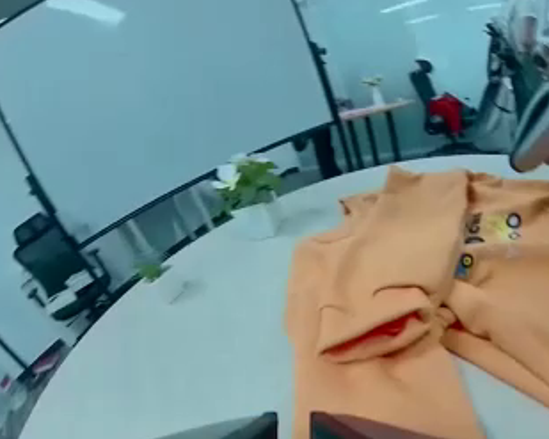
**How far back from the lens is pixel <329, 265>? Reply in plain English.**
Around 255 millimeters.

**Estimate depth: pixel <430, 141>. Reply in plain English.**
That's 3146 millimeters.

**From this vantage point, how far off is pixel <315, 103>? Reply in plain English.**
Around 1170 millimeters.

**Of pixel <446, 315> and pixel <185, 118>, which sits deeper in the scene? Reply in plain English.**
Pixel <185, 118> is the more distant one.

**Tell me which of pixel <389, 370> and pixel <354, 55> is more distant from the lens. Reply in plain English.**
pixel <354, 55>

